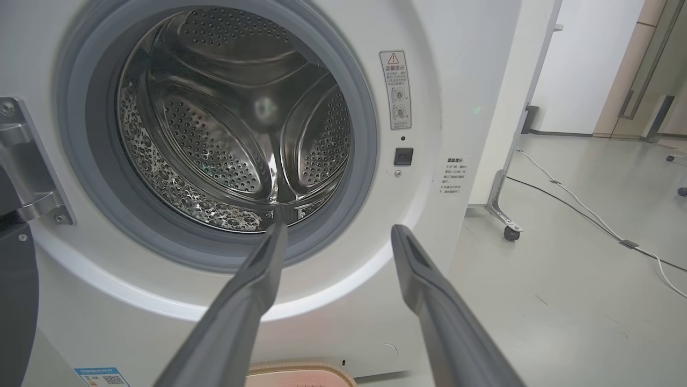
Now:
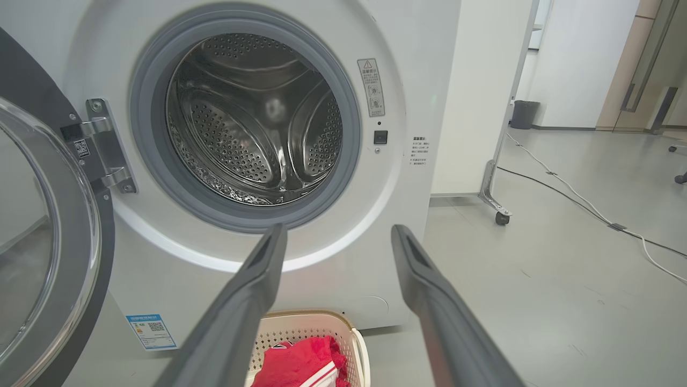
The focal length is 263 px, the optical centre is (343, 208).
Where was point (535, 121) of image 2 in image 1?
[534, 126]
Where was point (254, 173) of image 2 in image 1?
[240, 182]
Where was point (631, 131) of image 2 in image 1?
[627, 138]
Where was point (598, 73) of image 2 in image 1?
[598, 79]
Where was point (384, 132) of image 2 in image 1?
[409, 150]
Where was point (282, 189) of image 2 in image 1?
[273, 201]
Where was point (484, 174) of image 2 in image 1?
[493, 184]
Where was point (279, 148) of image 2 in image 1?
[269, 155]
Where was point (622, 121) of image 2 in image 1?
[620, 128]
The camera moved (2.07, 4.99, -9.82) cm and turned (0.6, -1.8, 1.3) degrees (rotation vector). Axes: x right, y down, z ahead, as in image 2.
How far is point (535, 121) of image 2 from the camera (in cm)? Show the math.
Match in image 1: (534, 126)
Lens distortion: small
Corrected for the turn = (534, 126) rotated by (-0.6, 1.8, -1.3) degrees = (544, 123)
Shift in x = 544 − 535 = 9 px, too small to triangulate
Depth by eye ≈ 286.7 cm
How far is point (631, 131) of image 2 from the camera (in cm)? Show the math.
Match in image 1: (627, 138)
Lens distortion: too large to triangulate
Depth by eye ≈ 296.0 cm
